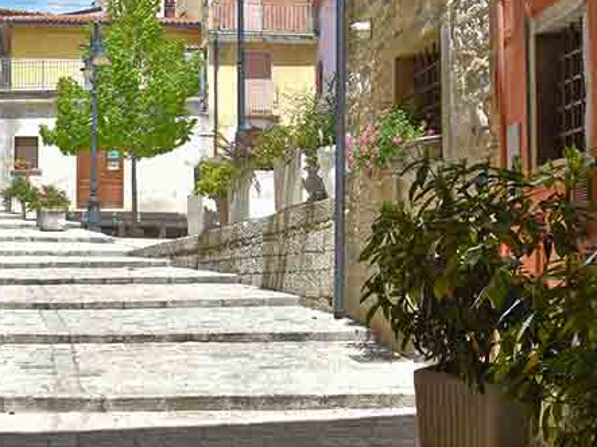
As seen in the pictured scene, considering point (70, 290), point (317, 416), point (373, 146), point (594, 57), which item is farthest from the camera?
point (70, 290)

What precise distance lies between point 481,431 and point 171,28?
3511cm

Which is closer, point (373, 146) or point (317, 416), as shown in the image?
point (317, 416)

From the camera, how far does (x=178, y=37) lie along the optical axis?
3949 cm

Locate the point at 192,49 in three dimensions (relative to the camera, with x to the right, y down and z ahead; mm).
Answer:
(-3484, -5725, 39479)

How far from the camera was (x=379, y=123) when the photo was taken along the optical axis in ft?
34.9

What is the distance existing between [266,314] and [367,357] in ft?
7.32

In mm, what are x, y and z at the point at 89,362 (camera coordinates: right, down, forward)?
(-1701, 1141, 9788)

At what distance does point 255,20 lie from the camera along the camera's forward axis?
40.7m

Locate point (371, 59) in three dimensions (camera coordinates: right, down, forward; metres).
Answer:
(0.68, -1.57, 11.79)

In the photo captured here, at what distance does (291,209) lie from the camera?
13.5 m

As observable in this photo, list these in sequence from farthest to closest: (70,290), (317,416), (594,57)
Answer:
(70,290), (317,416), (594,57)

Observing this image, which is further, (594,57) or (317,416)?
(317,416)

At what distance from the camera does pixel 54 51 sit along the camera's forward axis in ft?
135

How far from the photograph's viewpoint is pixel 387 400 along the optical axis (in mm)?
8675

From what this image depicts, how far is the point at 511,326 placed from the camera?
5658 millimetres

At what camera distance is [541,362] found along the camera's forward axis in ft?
15.4

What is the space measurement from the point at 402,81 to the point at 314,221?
2244 millimetres

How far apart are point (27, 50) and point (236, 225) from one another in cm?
2774

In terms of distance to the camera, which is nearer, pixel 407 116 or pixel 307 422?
pixel 307 422

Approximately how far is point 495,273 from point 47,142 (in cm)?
3117

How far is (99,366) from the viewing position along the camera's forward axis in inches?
379

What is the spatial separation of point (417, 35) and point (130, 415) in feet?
13.7
